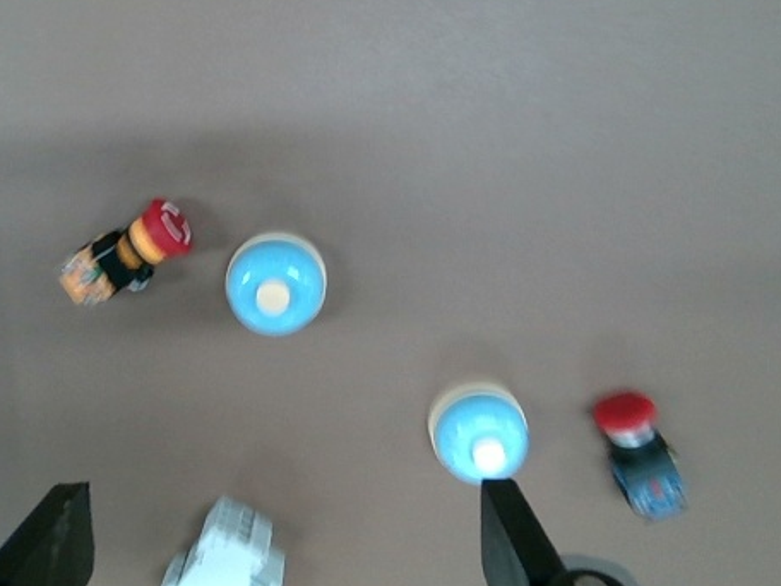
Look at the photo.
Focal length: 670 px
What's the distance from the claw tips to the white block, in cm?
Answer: 31.8
